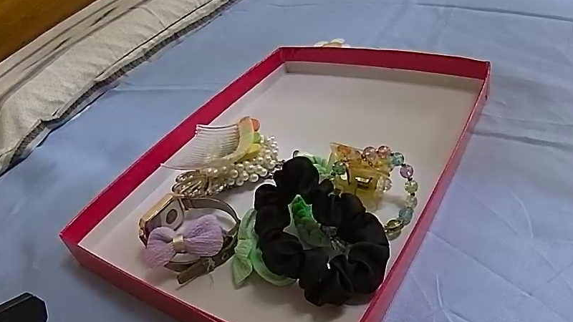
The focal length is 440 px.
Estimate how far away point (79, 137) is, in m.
0.449
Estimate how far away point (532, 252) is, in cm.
21.2
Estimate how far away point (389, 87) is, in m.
0.370
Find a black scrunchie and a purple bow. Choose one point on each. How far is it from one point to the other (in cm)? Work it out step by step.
Black scrunchie: pixel (329, 280), depth: about 20.5 cm
Purple bow: pixel (201, 235), depth: about 24.5 cm
Difference in the image plane: about 7.2 cm
Depth difference = 24.5 - 20.5 = 4.0 cm
Distance = sqrt(difference in the image plane^2 + depth difference^2) = sqrt(7.2^2 + 4.0^2) = 8.2 cm
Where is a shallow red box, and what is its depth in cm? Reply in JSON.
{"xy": [412, 103], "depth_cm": 34.4}
